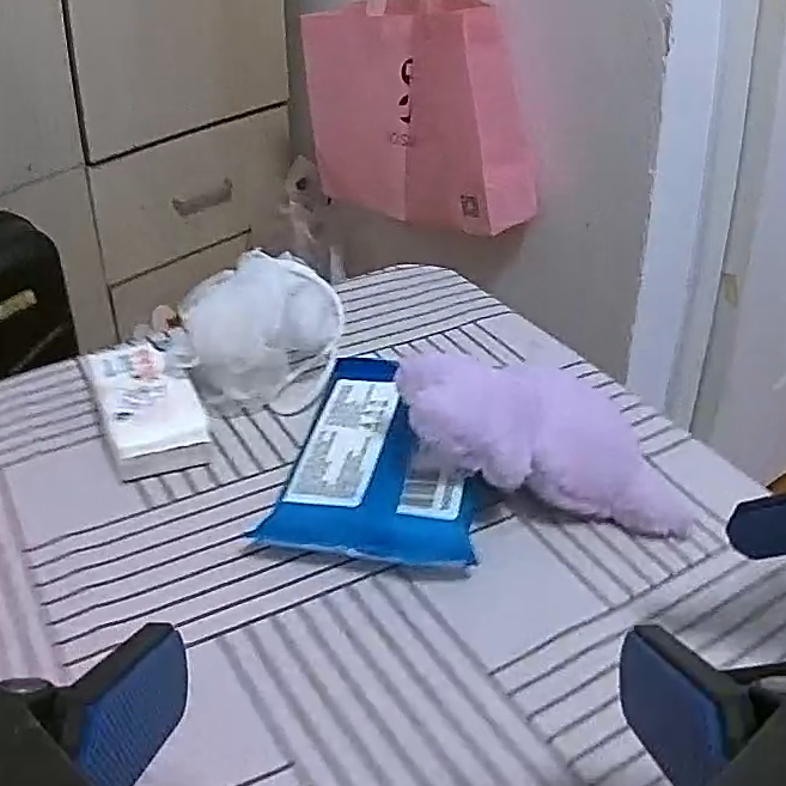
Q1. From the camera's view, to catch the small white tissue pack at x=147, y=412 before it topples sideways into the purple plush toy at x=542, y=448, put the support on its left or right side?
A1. right

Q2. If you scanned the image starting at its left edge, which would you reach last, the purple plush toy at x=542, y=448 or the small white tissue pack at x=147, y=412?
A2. the purple plush toy

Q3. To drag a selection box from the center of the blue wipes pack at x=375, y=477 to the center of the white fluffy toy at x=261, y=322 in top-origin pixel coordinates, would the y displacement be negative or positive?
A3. negative

